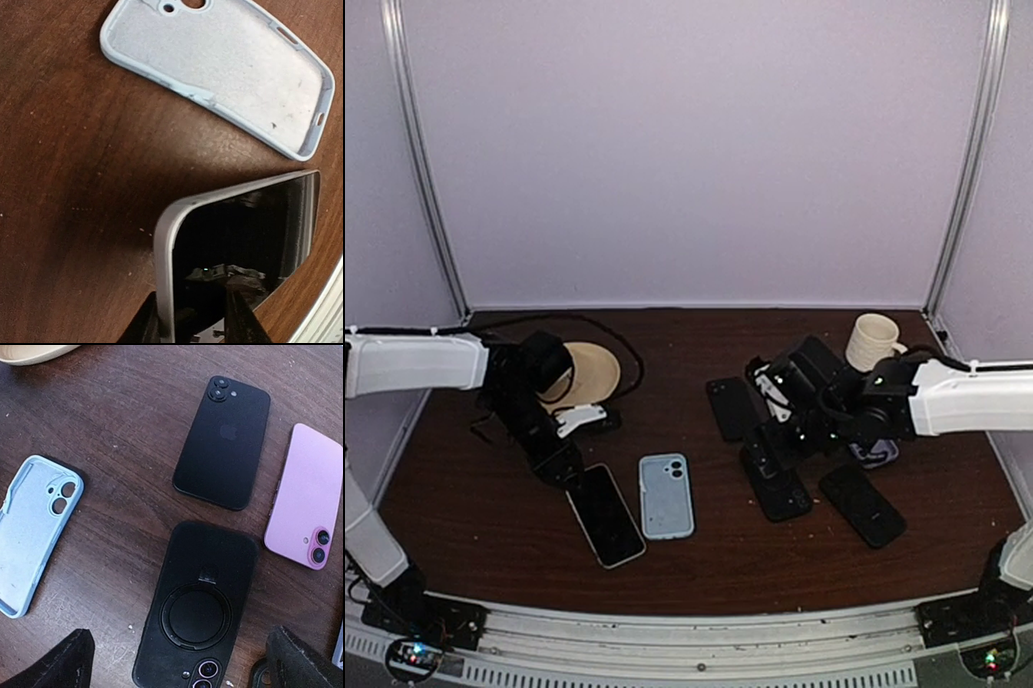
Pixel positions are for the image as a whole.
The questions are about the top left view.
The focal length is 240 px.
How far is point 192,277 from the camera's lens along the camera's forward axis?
7.2 centimetres

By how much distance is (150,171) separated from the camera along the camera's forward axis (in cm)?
12.7

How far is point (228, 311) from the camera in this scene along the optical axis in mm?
72

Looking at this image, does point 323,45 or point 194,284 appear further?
point 323,45

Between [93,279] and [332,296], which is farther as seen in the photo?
[332,296]

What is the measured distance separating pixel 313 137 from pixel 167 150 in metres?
0.10

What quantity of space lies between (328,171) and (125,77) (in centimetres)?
16.4

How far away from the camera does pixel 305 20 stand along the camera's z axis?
14.3 centimetres

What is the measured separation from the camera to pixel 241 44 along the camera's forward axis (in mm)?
129

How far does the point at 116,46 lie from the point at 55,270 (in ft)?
0.41

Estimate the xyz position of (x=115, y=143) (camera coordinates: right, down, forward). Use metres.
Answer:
(-0.029, -0.014, 0.121)

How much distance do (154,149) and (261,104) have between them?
0.07m

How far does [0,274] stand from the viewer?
0.11 meters

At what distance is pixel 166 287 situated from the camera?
65 millimetres

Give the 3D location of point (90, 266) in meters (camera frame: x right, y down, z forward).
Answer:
(-0.046, 0.053, 0.124)

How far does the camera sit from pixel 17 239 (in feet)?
0.36

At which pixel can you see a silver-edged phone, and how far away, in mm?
(244, 230), 90 mm

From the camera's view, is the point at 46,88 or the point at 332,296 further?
the point at 332,296
